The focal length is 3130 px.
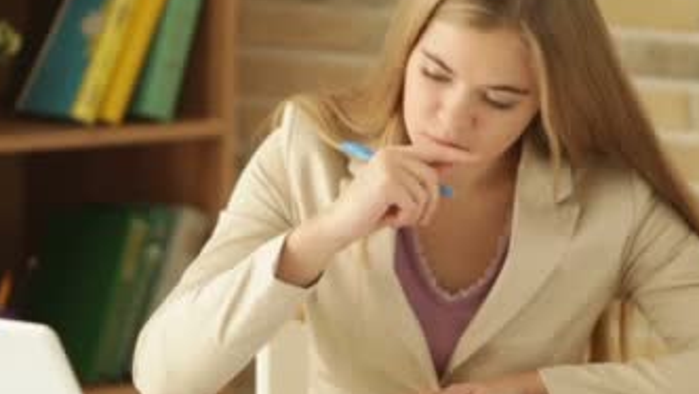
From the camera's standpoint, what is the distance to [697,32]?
5.24m

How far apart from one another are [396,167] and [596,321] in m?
0.55

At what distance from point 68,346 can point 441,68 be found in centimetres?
195

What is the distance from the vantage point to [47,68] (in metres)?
5.13

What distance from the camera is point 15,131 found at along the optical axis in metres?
4.91

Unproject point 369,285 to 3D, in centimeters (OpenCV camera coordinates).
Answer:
(2, 10, 357)

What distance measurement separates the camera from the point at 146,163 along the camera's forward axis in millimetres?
5385

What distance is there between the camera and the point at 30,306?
17.5 ft

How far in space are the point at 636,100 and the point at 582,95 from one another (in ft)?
0.39

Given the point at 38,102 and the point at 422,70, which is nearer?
the point at 422,70

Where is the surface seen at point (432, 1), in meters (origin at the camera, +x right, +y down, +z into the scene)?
(0.09, -0.22, 3.50)

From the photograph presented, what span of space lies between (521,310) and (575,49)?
12.2 inches

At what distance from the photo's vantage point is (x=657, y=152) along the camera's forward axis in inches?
146

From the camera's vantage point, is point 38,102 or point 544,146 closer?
point 544,146

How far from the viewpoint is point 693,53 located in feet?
17.2

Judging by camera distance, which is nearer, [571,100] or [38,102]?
[571,100]

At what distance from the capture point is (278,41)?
5582 mm

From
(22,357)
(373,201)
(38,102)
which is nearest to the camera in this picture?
(22,357)

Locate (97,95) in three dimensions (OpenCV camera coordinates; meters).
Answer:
(-0.41, -0.16, 5.05)

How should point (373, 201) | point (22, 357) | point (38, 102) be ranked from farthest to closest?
point (38, 102) > point (373, 201) > point (22, 357)

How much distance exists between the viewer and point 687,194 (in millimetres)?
3693

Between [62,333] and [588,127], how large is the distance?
181 centimetres

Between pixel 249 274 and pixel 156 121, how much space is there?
1850 millimetres
